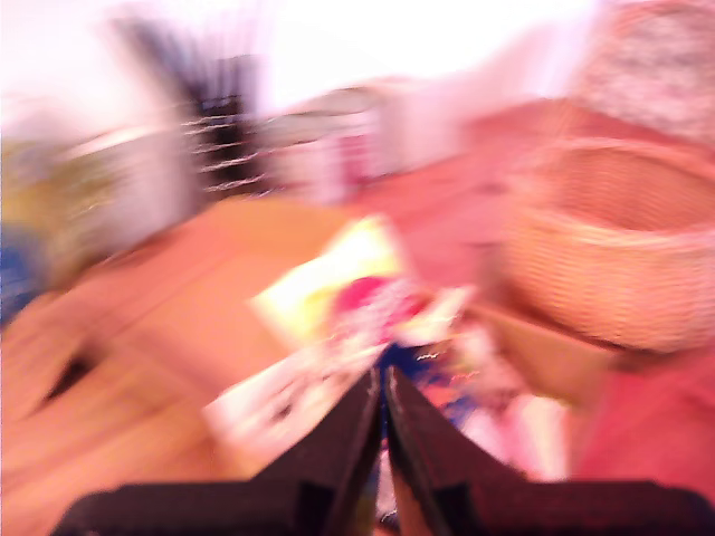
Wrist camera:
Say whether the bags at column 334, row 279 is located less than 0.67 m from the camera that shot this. yes
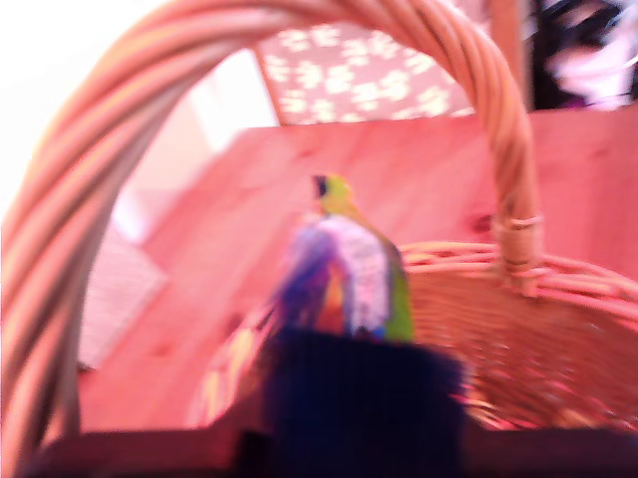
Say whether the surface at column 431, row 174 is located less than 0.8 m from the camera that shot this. yes
